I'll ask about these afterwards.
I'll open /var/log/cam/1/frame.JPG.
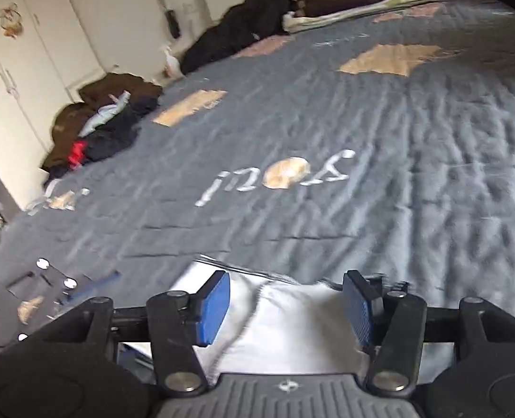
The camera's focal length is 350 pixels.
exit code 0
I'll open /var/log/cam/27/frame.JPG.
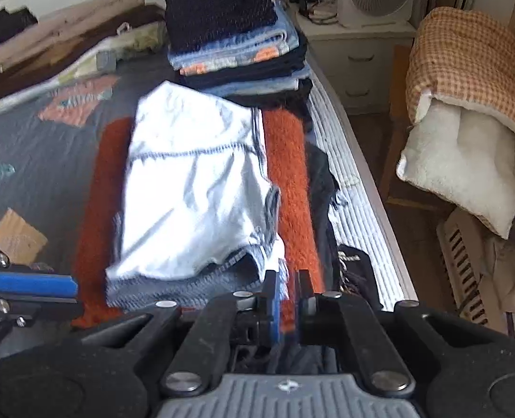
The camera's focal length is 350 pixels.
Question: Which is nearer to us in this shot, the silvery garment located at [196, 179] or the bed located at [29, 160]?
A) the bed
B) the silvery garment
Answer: B) the silvery garment

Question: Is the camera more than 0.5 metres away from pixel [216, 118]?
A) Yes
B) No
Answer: B) No

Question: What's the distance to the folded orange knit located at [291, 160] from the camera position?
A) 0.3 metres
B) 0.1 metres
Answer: A) 0.3 metres

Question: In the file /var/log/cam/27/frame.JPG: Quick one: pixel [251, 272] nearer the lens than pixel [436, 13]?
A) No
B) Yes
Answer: B) Yes

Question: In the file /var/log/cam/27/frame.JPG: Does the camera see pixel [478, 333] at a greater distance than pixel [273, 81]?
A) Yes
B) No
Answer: B) No

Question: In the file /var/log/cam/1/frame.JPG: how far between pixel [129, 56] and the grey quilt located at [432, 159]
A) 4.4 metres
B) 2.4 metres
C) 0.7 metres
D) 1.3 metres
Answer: B) 2.4 metres

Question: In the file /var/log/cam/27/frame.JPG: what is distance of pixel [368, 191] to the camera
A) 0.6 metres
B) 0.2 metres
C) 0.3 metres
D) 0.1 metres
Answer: A) 0.6 metres

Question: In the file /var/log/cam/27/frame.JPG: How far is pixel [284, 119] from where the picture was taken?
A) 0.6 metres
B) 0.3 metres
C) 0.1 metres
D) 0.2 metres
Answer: B) 0.3 metres

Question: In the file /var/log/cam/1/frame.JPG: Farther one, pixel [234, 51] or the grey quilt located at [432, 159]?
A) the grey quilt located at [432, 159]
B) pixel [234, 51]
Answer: B) pixel [234, 51]

